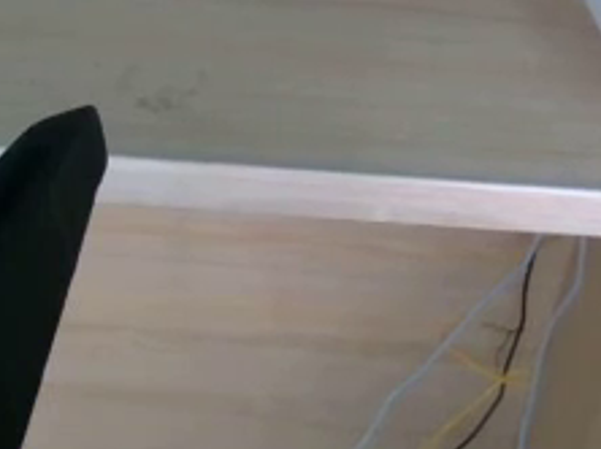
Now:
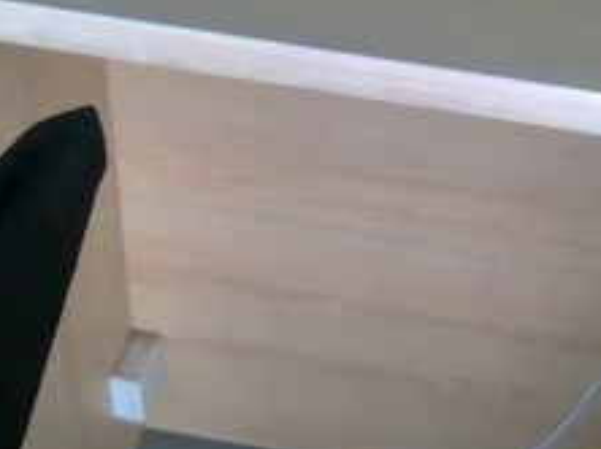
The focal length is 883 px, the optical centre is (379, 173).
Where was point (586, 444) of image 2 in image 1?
[408, 445]
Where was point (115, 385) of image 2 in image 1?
out of view
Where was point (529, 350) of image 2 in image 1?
[333, 357]
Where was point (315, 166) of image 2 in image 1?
hidden
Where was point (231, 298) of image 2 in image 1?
hidden
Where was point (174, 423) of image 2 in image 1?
out of view
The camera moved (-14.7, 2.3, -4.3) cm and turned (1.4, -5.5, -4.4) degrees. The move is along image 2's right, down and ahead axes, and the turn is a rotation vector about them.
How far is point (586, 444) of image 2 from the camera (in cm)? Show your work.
In image 1: (408, 445)
Lens distortion: small
Corrected for the turn = (408, 445) rotated by (-1.4, 5.5, 4.4) degrees = (472, 475)
Shift in x = 472 - 586 = -114 px
Pixels from centre = 472 - 379 = 93 px
Depth = (focal length * move right - pixels from centre * move ahead) / shift = (883 * (-14.7) - 93 * (-4.3)) / (-114) = (-12980.1 - (-399.9)) / (-114) = -12580.2 / (-114) = 110.4 cm
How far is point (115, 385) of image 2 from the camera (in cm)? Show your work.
In image 1: out of view, so can't triangulate
Estimated depth ~ 105.8 cm
